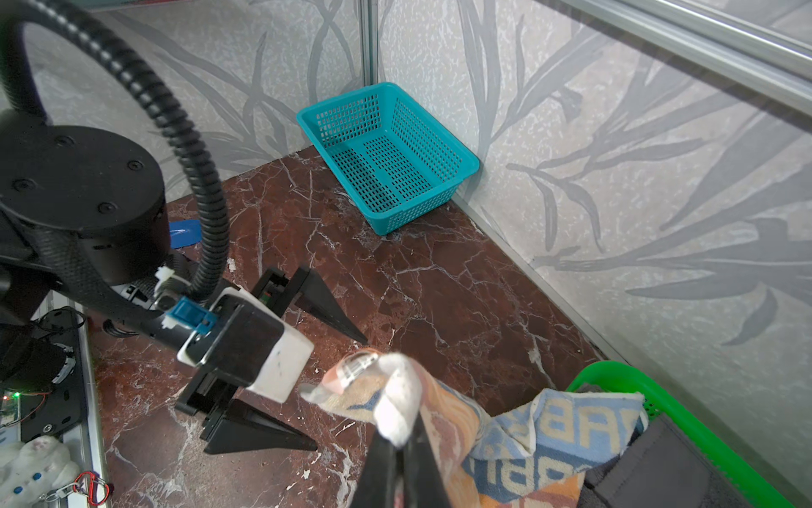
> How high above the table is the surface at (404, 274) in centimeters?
Its height is 0.0 cm.
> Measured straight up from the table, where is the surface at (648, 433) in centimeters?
It's 8.6 cm up.
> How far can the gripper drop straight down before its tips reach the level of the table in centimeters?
The drop is 38.1 cm.
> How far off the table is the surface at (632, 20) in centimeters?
Its height is 37.3 cm.
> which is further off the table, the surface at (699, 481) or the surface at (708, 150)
It's the surface at (708, 150).
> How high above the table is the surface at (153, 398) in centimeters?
It's 0.0 cm up.
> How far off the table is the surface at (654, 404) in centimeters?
Its height is 8.8 cm.
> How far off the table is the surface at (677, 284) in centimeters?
It's 15.0 cm up.
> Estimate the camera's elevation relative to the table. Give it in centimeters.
It's 48.7 cm up.
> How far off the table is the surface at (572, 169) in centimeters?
It's 19.1 cm up.
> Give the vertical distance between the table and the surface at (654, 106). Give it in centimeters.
Its height is 30.7 cm.
